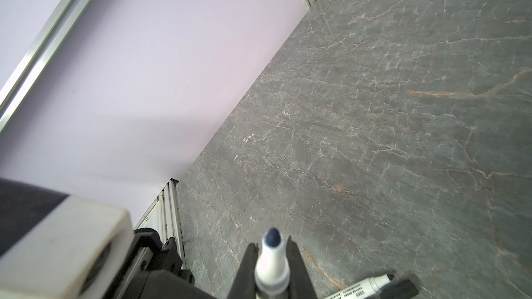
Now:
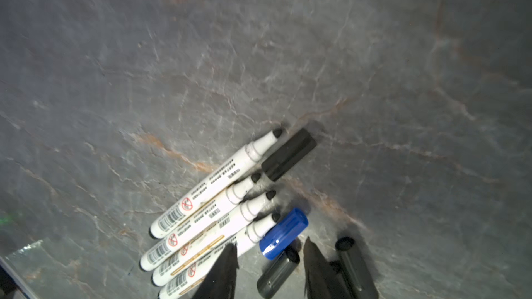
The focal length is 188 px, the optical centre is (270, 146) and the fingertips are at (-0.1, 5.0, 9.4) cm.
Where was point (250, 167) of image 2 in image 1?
[371, 294]
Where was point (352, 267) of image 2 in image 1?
out of view
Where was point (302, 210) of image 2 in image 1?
out of view
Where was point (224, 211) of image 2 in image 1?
out of view
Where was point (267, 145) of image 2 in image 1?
[383, 283]
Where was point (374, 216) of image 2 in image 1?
out of view
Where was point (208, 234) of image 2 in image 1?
out of view
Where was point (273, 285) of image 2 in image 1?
out of view
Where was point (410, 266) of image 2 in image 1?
out of view
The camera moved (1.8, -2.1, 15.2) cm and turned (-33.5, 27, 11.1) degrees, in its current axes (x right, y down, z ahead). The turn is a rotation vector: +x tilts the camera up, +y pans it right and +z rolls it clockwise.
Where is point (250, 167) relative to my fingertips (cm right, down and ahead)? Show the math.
Match in image 1: (371, 294)
Lens distortion: small
Corrected for the turn = (371, 294) rotated by (33.5, -27, -11.1) degrees = (274, 146)
Shift in x = 274 - 250 = 24 px
Pixels from centre = 274 - 270 = 4 px
Depth = (focal length * move right - pixels from centre * move ahead) / shift = (188 * 1.8 - 4 * 15.2) / 24 = (338.4 - 60.8) / 24 = 277.6 / 24 = 11.6 cm
Right of the camera = (x - centre x) * depth / focal length = (250 - 270) * 11.6 / 188 = -1.2 cm
Down from the camera = (y - centre y) * depth / focal length = (167 - 146) * 11.6 / 188 = 1.3 cm
Offset = (right, down, depth) - fingertips = (-1.2, 1.3, 11.6) - (-0.1, 5.0, 9.4) = (-1.1, -3.7, 2.2) cm
Would the fingertips close on that exact spot? no
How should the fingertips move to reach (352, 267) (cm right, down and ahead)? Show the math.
Match in image 1: out of view, so can't triangulate
Depth by eye ≈ 11.1 cm
Right of the camera ≈ 4.8 cm
Down from the camera ≈ 6.7 cm
Offset = (right, down, depth) - fingertips = (4.8, 6.7, 11.1) - (-0.1, 5.0, 9.4) = (4.9, 1.7, 1.7) cm
Would the fingertips close on that exact spot? no
